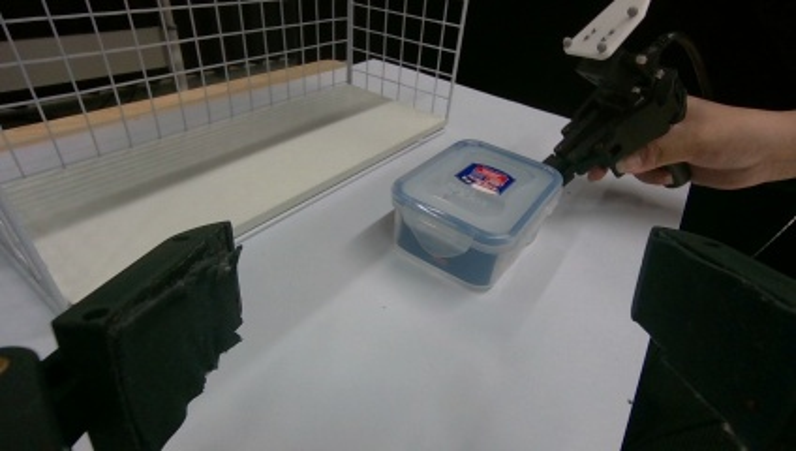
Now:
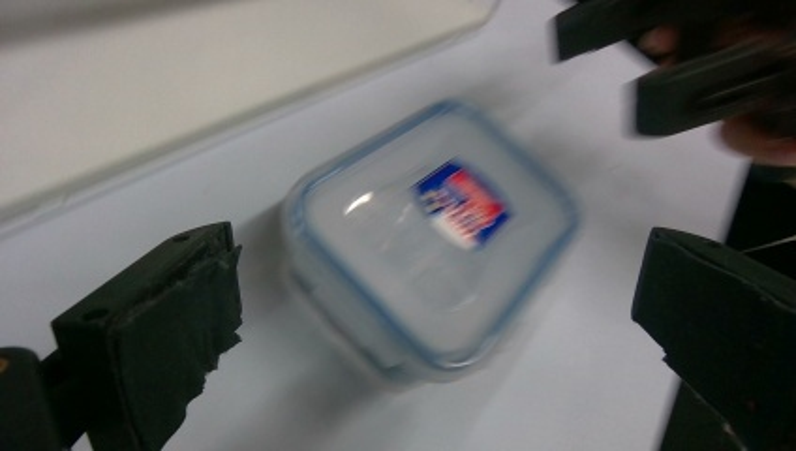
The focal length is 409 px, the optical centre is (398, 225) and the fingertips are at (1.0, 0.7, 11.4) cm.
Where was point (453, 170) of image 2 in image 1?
[475, 166]
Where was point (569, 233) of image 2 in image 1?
[552, 184]
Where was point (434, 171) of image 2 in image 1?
[465, 168]
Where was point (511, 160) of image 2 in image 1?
[507, 158]
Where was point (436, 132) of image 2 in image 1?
[462, 153]
